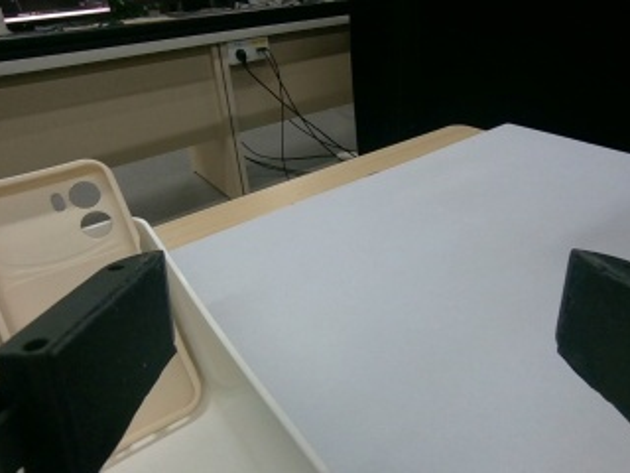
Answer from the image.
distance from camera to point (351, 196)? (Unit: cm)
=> 48.6
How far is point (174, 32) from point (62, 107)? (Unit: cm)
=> 56.8
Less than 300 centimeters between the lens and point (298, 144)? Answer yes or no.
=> Yes
